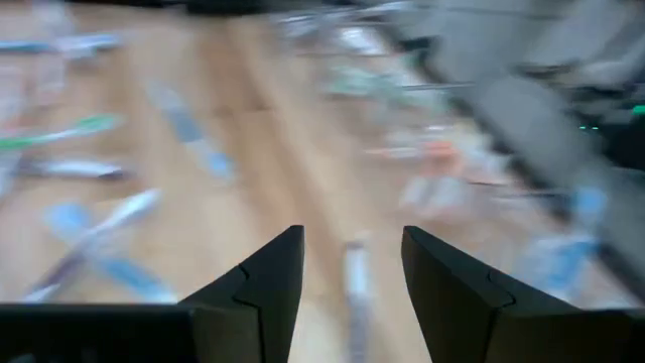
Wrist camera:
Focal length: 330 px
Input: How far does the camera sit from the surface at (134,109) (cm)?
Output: Roughly 39.5cm.
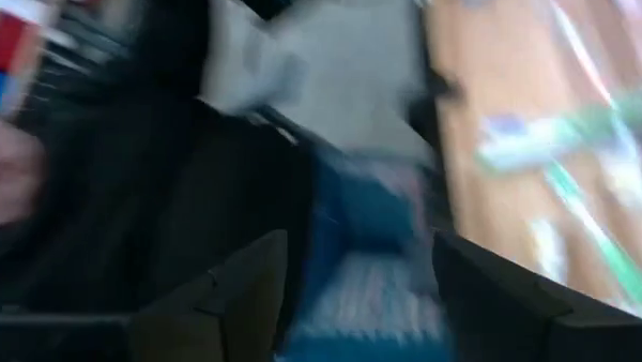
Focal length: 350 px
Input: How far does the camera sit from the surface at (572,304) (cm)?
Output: Roughly 6.1cm.
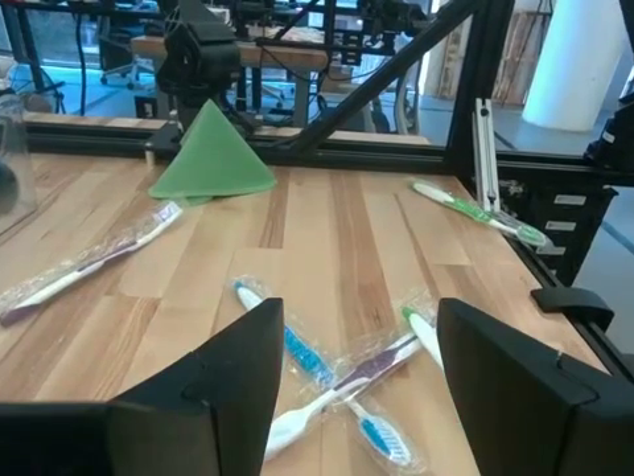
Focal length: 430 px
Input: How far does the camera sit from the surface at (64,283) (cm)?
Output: Roughly 32.6cm.
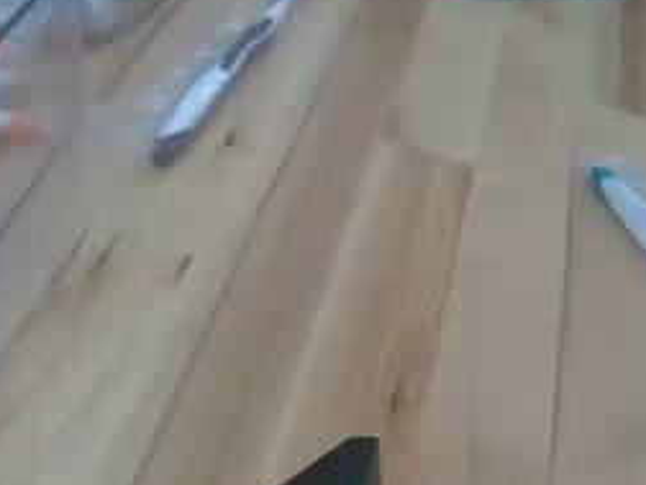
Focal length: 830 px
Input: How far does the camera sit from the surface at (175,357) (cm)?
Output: Roughly 27.9cm.
